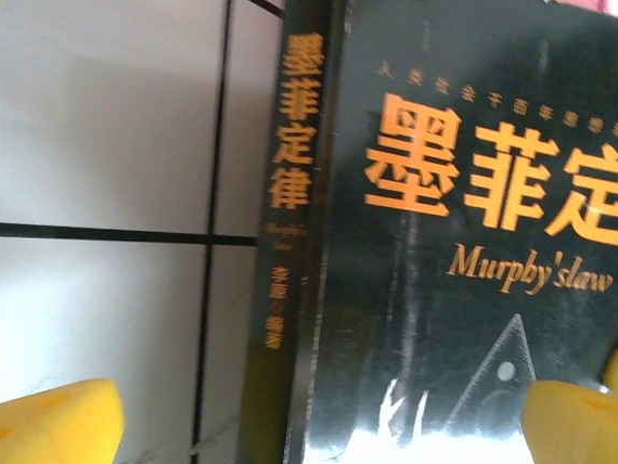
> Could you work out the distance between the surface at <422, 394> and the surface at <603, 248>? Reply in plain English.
Straight-line distance, the surface at <422, 394> to the surface at <603, 248>: 69 mm.
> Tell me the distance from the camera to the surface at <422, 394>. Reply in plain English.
The range from the camera to the surface at <422, 394> is 112 mm.
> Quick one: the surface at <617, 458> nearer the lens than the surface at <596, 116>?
yes
